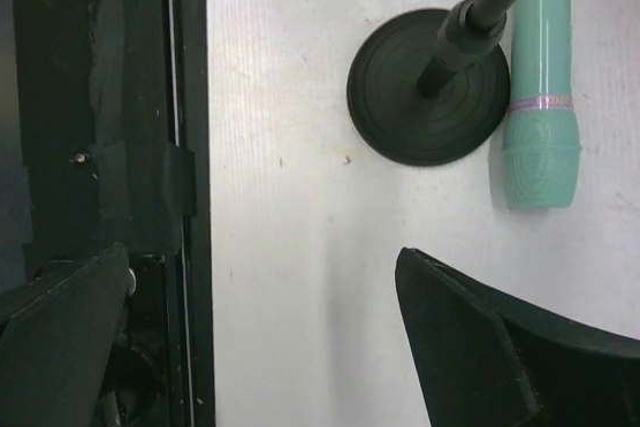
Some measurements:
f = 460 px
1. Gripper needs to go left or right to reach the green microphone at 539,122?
Should be right.
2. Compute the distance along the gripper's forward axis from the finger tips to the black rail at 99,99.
I'd say 22 centimeters.
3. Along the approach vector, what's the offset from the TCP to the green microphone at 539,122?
Still 13 centimeters.
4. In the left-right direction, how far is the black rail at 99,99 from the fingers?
14 centimeters left or so.
